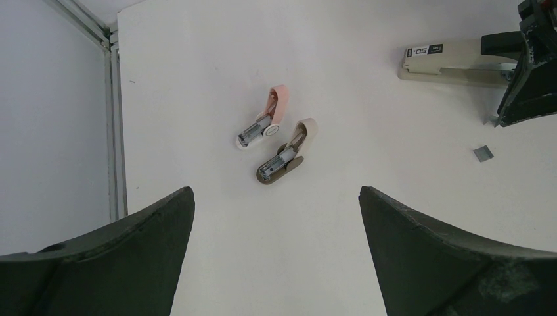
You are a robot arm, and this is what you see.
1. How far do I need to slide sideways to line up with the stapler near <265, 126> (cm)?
Left by 1.7cm.
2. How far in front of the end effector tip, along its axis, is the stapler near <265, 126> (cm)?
About 19.9cm.
